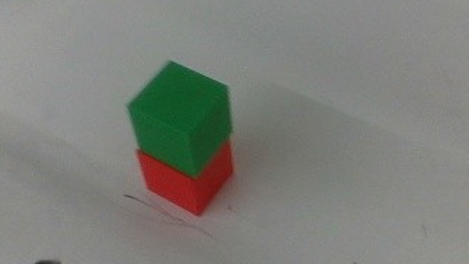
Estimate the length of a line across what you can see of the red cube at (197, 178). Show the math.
Physical size ≈ 6.5 cm
Edge pixels: (146, 185), (231, 174)
Size in the image = sqrt((231 - 146)^2 + (185 - 174)^2) = 86 px
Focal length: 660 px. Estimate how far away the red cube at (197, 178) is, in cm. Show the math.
Distance = focal length * physical size / size in the image = 660 * 6.5 / 86 = 49.9 cm
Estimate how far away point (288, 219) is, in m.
0.495
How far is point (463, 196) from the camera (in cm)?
50.4
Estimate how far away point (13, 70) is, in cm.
60.0
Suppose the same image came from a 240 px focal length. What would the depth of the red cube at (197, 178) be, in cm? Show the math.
Distance = focal length * physical size / size in the image = 240 * 6.5 / 86 = 18.1 cm
